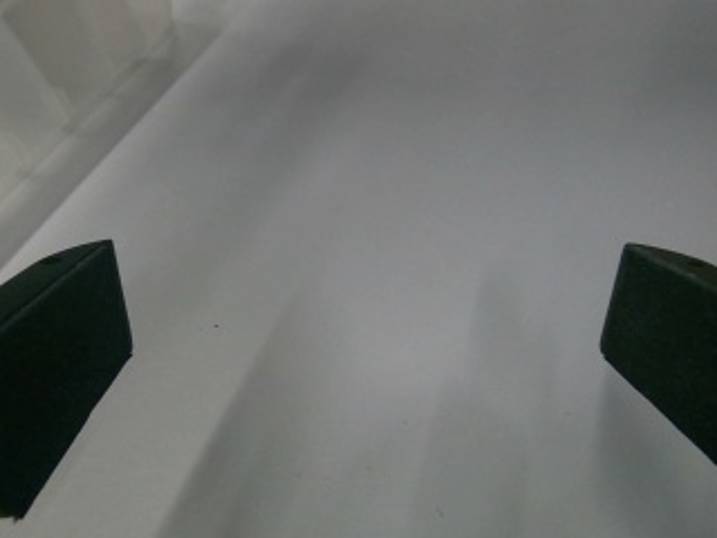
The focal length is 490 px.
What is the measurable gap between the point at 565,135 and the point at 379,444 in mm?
124

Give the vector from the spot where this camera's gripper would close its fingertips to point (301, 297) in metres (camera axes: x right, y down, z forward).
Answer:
(-0.021, 0.002, 0.028)

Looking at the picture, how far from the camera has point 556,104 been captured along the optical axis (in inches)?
7.14

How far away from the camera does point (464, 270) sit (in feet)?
0.470

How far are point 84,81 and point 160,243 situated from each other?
0.081 metres

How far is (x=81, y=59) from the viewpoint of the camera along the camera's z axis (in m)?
0.176

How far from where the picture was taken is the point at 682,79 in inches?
7.37

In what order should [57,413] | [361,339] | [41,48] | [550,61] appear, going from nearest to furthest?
[57,413]
[361,339]
[41,48]
[550,61]

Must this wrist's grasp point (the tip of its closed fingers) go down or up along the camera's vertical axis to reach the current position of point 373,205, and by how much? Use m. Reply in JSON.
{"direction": "up", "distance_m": 0.027}

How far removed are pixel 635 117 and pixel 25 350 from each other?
193mm

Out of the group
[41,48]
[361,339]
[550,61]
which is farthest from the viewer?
[550,61]

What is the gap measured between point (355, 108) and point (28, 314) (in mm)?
146

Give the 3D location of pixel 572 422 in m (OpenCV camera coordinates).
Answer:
(0.051, 0.037, 0.118)

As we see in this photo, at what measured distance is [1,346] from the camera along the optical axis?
5.8cm

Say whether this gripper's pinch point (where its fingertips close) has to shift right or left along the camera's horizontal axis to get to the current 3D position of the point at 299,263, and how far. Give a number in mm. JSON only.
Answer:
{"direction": "left", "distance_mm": 22}

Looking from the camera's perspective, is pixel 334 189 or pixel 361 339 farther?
pixel 334 189

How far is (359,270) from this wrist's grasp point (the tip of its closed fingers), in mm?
33

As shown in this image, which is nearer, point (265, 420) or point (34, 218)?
point (265, 420)

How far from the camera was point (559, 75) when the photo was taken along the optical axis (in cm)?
19.0

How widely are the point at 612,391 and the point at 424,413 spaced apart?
1.83 inches

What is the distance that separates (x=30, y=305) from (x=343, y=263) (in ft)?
0.303

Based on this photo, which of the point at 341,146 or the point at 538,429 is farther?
the point at 341,146

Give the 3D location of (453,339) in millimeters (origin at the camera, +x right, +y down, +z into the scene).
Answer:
(25, 19, 132)

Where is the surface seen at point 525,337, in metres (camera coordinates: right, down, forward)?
(0.044, 0.018, 0.131)

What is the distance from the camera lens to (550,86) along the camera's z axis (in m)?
0.187

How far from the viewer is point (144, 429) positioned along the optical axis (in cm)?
12.1

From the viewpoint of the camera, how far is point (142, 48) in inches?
8.04
